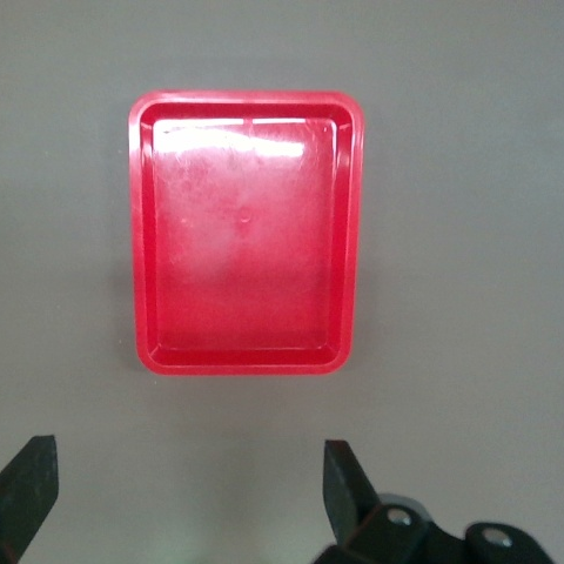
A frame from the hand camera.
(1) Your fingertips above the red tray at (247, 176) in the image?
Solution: no
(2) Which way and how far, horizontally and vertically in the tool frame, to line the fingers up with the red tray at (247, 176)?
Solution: 41 mm right and 142 mm up
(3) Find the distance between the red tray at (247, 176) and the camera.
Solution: 543 mm
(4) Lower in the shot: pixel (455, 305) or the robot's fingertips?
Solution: the robot's fingertips
